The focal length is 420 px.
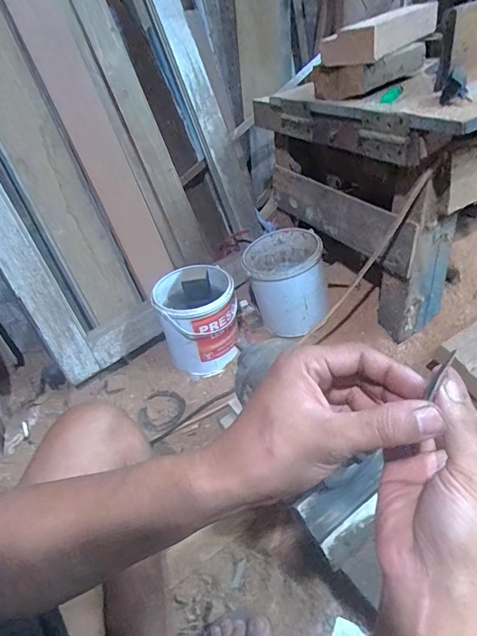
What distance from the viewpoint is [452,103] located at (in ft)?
2.073

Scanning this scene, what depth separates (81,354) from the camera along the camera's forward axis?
37.09 inches

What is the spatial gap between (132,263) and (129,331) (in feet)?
0.679

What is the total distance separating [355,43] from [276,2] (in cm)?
79.5

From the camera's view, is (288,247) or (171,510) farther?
(288,247)

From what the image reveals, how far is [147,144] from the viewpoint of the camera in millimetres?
1041

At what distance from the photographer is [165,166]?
107.4 centimetres

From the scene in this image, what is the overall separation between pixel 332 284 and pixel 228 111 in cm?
82.0

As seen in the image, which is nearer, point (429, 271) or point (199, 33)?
point (429, 271)

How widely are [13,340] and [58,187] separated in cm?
44.6

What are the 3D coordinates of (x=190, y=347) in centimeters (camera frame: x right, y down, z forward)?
(-10.6, 6.5, 92.2)

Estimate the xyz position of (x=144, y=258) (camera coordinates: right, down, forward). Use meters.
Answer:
(-0.254, -0.161, 1.128)

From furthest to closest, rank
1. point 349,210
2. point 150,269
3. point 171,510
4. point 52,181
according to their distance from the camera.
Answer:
point 150,269, point 52,181, point 349,210, point 171,510

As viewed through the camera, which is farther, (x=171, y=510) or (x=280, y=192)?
(x=280, y=192)

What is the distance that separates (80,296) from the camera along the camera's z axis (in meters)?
1.028

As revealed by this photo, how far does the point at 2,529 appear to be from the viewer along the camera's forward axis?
11.60 inches

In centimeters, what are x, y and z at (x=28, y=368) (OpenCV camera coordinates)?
(-55.5, 13.4, 110.9)

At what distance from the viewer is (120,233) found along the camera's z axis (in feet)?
3.591

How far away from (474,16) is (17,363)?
1.201 m

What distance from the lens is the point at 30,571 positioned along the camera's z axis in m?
0.281

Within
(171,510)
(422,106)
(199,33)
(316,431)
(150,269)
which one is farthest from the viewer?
(199,33)

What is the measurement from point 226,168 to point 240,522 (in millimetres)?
843

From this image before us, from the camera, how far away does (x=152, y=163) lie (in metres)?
1.065
